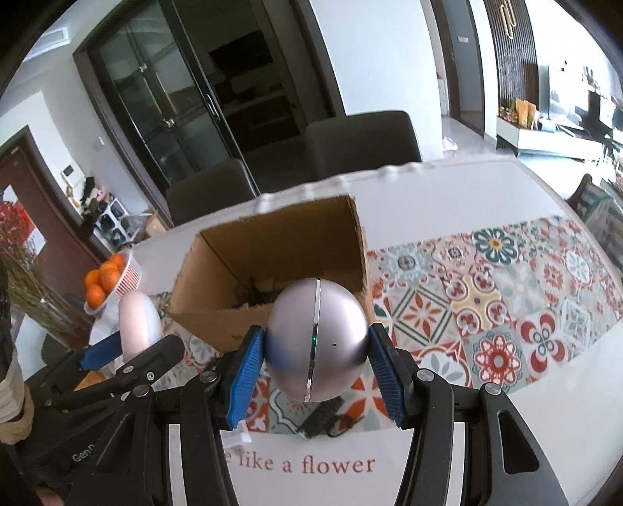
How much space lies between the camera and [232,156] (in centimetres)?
144.5

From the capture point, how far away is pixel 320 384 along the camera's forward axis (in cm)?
10.6

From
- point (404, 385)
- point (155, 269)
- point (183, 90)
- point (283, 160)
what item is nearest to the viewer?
point (404, 385)

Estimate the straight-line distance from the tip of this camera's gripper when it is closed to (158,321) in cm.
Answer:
10.4

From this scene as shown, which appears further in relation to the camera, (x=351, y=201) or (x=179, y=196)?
(x=179, y=196)

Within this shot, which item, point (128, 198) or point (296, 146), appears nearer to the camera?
point (128, 198)

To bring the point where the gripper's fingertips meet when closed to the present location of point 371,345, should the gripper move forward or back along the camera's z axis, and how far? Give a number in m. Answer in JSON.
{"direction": "back", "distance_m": 0.020}

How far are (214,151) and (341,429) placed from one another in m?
1.72

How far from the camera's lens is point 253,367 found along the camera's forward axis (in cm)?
9.7

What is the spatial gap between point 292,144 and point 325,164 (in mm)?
2539

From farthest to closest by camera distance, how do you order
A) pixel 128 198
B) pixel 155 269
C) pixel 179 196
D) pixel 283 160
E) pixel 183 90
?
pixel 283 160
pixel 128 198
pixel 183 90
pixel 179 196
pixel 155 269

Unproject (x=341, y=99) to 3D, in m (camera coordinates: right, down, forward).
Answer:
(0.145, -0.937, 1.090)

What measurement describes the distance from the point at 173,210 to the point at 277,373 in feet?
2.84

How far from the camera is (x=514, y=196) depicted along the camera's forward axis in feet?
1.32

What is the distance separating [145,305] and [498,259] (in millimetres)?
472

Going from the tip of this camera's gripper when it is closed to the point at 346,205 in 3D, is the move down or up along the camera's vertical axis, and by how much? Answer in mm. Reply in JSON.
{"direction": "up", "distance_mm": 115}

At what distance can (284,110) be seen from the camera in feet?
8.93

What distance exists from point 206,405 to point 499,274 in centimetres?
42.0

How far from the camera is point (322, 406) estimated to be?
0.823ft

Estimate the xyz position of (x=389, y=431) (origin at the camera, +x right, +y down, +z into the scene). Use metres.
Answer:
(0.089, 0.197, 0.230)

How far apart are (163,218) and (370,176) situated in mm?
1790

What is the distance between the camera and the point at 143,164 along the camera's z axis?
4.499ft

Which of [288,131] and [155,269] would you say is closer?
[155,269]

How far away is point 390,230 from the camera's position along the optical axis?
1.448 feet

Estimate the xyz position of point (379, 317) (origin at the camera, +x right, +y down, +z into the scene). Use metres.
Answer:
(0.094, 0.072, 0.335)

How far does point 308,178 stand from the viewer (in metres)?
2.13

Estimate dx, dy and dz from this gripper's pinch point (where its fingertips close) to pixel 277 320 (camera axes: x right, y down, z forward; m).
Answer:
(-0.019, -0.011, -0.017)
